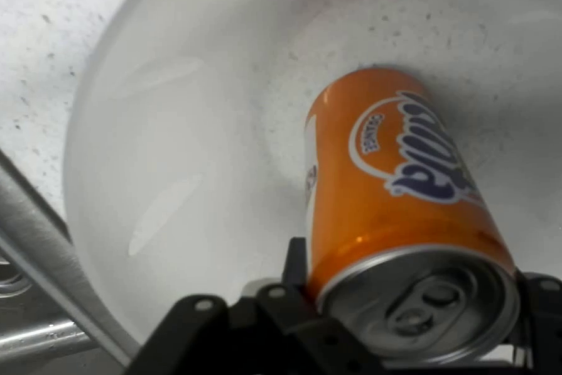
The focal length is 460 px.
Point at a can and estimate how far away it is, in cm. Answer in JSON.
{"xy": [410, 265], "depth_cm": 11.8}
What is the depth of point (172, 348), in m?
0.10
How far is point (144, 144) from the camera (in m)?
0.15
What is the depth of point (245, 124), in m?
0.20
